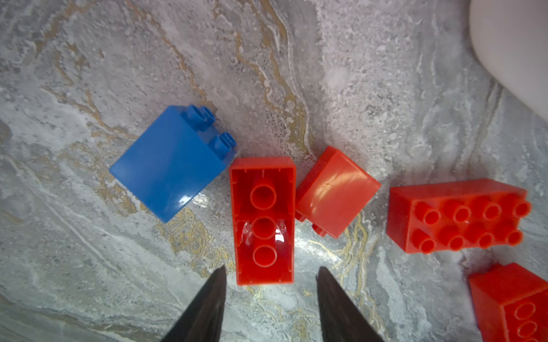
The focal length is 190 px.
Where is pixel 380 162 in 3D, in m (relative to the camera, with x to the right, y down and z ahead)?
(0.066, -0.003, 0.117)

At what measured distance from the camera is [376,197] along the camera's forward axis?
0.402ft

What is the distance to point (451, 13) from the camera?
9.8 centimetres

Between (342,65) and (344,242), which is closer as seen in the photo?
(342,65)

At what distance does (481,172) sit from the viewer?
12.1cm

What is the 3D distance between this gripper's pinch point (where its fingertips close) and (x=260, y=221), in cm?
2.6

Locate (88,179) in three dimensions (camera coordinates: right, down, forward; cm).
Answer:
(-10.9, 0.7, 11.4)

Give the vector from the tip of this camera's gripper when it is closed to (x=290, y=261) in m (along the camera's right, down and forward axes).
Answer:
(0.011, -0.003, 0.011)

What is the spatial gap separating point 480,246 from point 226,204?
5.73 inches

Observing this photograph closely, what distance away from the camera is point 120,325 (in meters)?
0.14

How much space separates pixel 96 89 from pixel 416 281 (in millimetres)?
233

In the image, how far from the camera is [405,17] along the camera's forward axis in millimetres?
98

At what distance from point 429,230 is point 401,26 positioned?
0.343 feet

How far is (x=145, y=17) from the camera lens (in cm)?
9.5

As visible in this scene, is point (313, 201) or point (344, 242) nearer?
point (313, 201)

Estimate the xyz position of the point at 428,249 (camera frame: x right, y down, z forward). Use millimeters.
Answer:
(87, 42, 106)

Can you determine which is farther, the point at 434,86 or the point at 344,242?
the point at 344,242

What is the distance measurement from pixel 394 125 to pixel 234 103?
93mm

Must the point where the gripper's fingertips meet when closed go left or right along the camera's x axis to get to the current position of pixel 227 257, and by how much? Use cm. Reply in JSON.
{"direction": "left", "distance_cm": 2.9}

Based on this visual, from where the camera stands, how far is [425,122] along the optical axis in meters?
0.11

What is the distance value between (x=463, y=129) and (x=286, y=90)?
107 millimetres

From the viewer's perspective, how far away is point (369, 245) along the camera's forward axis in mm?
131

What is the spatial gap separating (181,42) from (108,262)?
0.14 meters

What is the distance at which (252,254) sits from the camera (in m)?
0.11

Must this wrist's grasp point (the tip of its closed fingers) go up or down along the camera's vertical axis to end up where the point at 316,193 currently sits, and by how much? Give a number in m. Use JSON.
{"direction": "up", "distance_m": 0.038}
